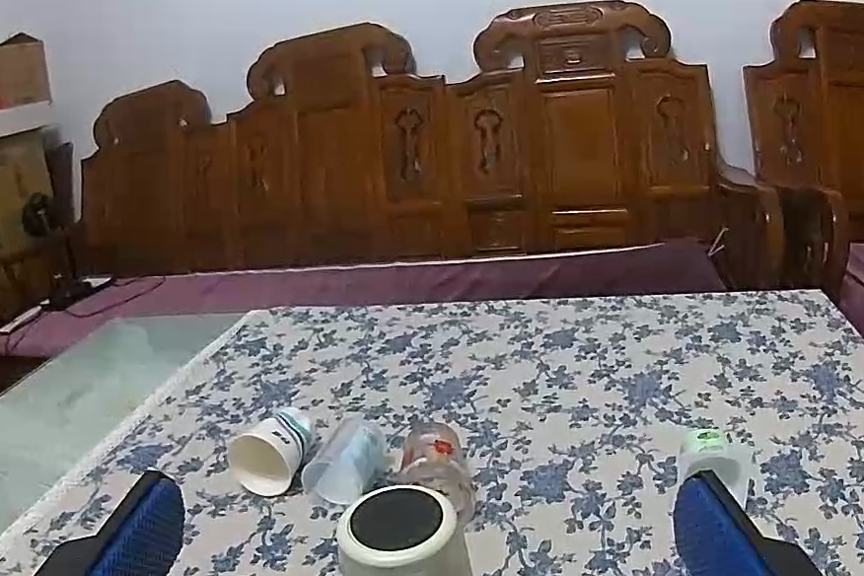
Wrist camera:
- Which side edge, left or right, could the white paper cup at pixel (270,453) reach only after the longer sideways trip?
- right
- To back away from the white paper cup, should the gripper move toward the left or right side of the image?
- right
